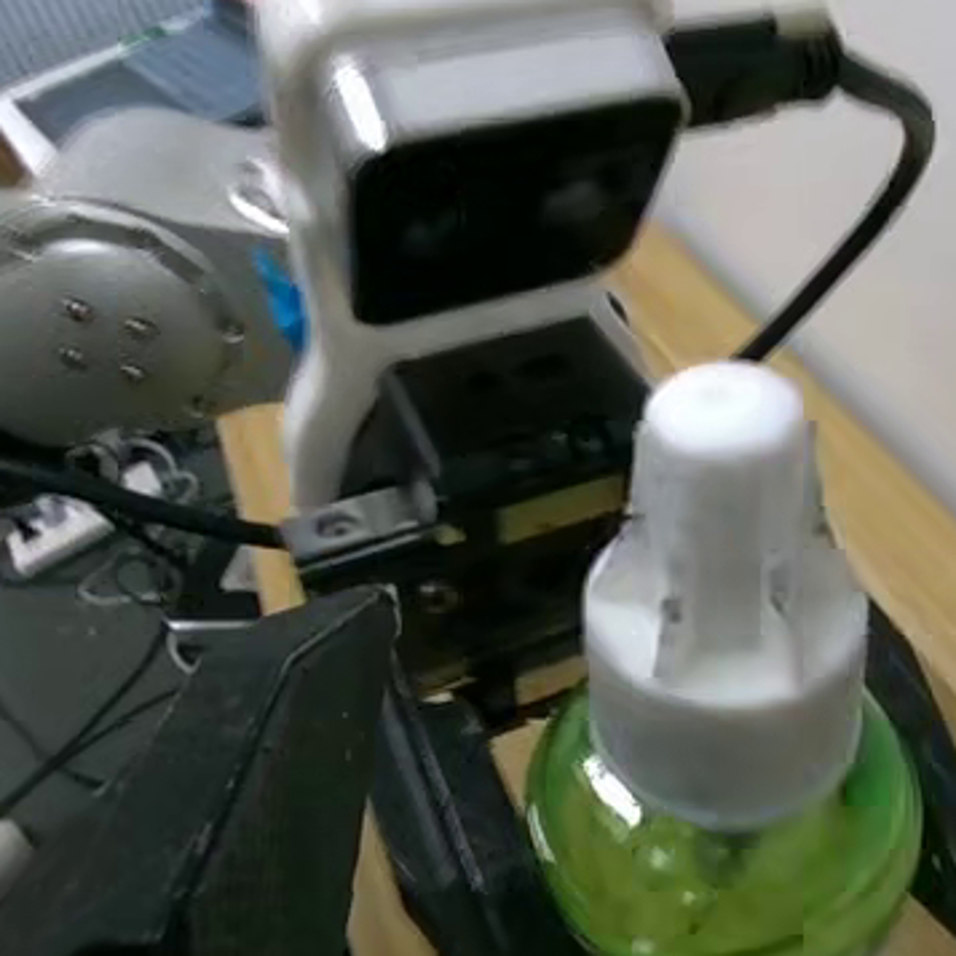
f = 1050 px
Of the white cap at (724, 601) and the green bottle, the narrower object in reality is the white cap.
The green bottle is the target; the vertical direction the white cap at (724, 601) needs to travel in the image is down.
